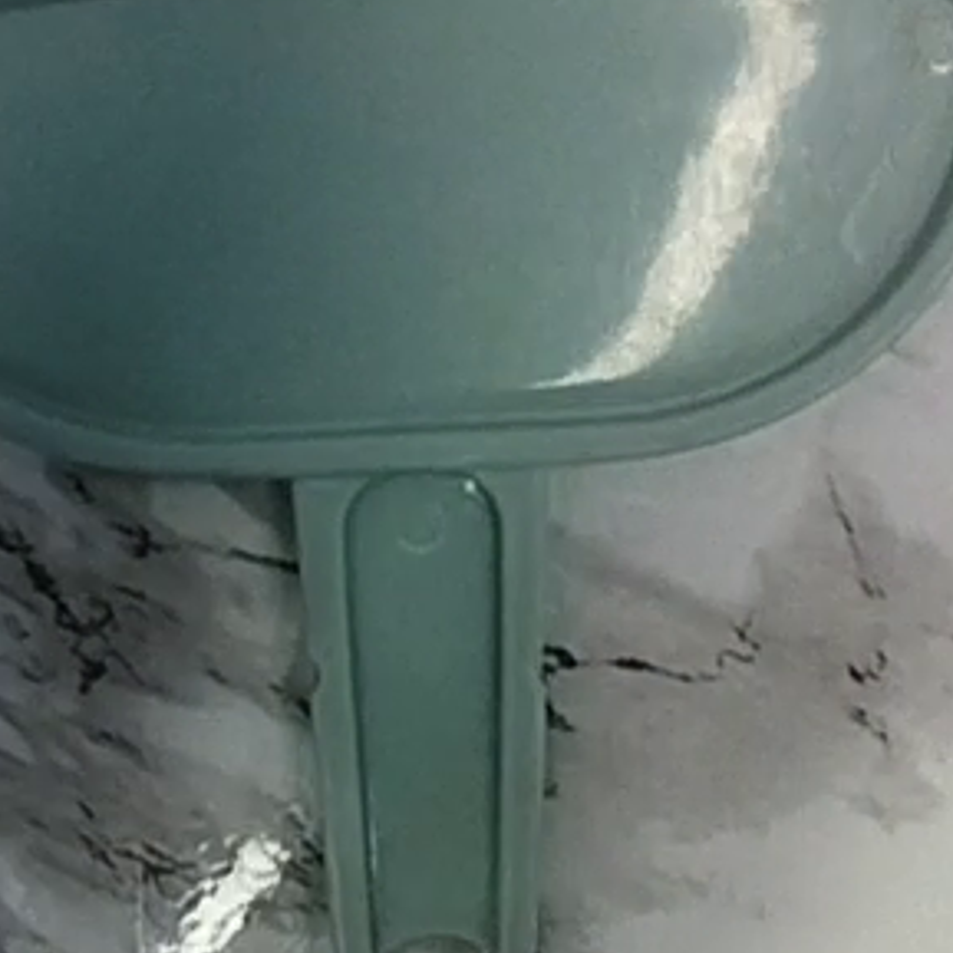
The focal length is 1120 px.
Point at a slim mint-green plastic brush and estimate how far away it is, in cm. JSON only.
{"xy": [403, 90], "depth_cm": 9.3}
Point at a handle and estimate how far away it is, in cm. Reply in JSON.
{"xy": [417, 562], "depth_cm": 10.4}
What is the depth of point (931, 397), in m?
0.10
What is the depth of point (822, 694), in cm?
11.0
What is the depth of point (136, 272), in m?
0.10
